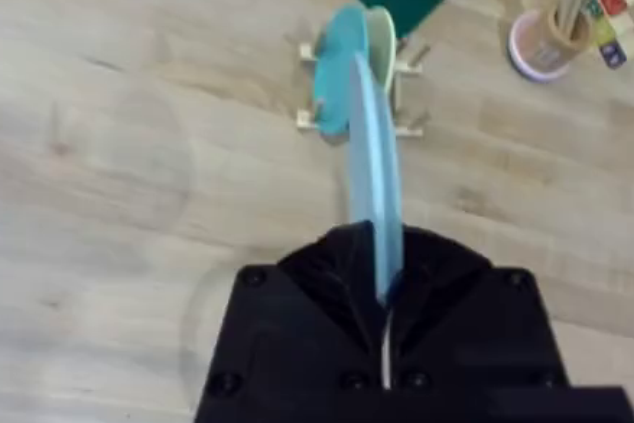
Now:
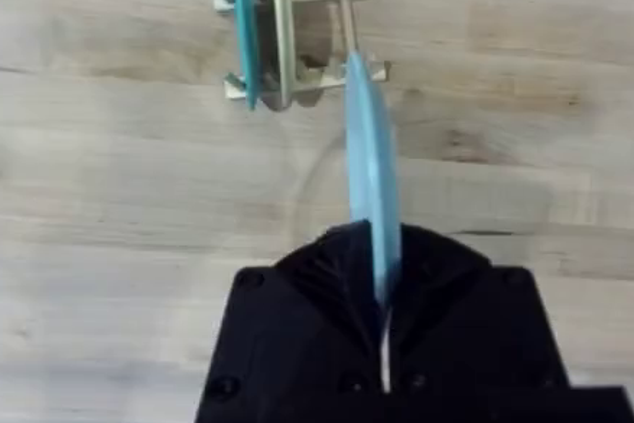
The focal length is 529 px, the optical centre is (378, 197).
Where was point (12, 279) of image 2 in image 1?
[59, 250]
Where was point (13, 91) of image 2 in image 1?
[108, 84]
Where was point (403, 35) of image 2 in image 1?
[434, 108]
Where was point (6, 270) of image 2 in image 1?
[55, 241]
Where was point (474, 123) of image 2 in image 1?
[478, 184]
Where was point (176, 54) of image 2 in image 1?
[258, 84]
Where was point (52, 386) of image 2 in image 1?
[71, 363]
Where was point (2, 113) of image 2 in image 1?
[92, 99]
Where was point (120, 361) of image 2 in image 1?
[147, 346]
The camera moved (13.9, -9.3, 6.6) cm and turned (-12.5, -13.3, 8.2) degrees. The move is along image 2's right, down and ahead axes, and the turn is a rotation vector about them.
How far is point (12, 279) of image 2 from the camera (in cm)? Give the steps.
Match in image 1: (59, 250)
Lens distortion: small
With the camera's turn undone = (59, 250) rotated by (12.5, 13.3, -8.2) degrees = (211, 167)
Shift in x = 211 - 12 = 199 px
Pixels from centre = 211 - 378 = -167 px
Depth = (focal length · move right - pixels from centre · move ahead) / shift = (529 · 13.9 - (-167) · 6.6) / 199 = (7353.1 - (-1102.2)) / 199 = 8455.3 / 199 = 42.5 cm
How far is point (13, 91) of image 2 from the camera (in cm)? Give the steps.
Match in image 1: (108, 84)
Lens distortion: small
With the camera's turn undone = (108, 84) rotated by (12.5, 13.3, -8.2) degrees = (217, 3)
Shift in x = 217 - 13 = 204 px
Pixels from centre = 217 - 378 = -161 px
Depth = (focal length · move right - pixels from centre · move ahead) / shift = (529 · 13.9 - (-161) · 6.6) / 204 = (7353.1 - (-1062.6)) / 204 = 8415.7 / 204 = 41.3 cm
